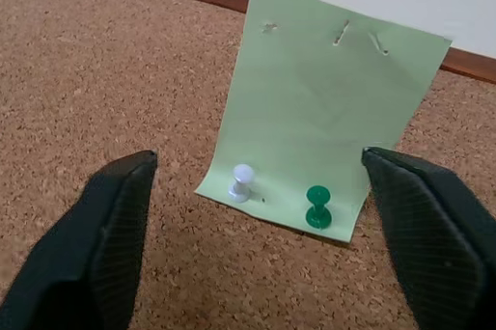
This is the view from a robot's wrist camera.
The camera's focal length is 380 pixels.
- If the green pushpin near (319, 206) tows the white pushpin near (241, 180) behind it, which way is the pair heading in the image, right or left?
= right
- Which direction, left or right as seen in the image, should the white pushpin near (241, 180) be nudged to get it farther from the green note?
= left
- With pixel rows counted downward from the top edge, which has the smaller row number, the green note or the green pushpin near (319, 206)?
= the green note
- If the photo were a map with north at the top, would the green note be south of the green pushpin near (319, 206)?
= no
